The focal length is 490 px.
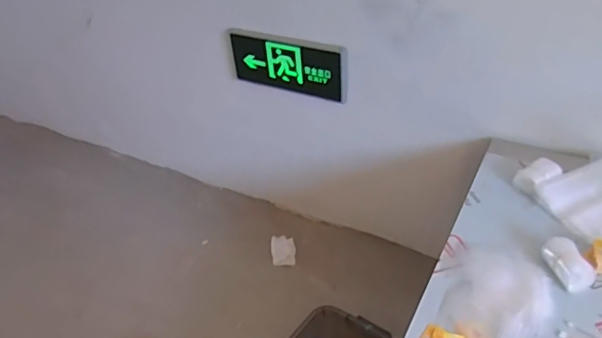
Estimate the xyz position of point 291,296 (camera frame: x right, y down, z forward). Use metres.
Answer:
(-0.027, 0.362, 1.382)

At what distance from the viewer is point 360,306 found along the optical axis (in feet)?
4.380

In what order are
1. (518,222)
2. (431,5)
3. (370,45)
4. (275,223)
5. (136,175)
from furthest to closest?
(136,175) → (275,223) → (370,45) → (431,5) → (518,222)

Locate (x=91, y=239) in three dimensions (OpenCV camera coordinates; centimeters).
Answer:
(-67.8, 22.8, 158.5)

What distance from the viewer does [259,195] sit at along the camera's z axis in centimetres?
172.0

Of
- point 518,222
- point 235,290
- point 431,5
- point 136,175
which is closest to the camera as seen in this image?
point 518,222

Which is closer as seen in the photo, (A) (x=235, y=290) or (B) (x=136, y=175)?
(A) (x=235, y=290)

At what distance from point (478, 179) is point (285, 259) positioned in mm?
666

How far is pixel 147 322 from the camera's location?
1332 mm

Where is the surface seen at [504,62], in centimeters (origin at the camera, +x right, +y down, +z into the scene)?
(47.5, -25.0, 114.1)

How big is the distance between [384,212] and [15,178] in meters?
1.342

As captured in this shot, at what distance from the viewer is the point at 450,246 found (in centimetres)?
87.3

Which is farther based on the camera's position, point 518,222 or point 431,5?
point 431,5

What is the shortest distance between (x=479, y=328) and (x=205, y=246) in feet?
3.269

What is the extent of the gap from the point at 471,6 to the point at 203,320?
3.381 feet

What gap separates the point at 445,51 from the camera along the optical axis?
1.170 m

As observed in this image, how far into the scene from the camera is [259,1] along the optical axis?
86.08 inches

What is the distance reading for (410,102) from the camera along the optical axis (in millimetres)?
1323

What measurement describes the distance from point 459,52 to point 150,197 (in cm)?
112.9

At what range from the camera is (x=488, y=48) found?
1137mm

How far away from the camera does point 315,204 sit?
5.262 feet

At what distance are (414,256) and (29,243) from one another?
3.981 ft

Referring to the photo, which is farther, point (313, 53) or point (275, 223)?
point (275, 223)
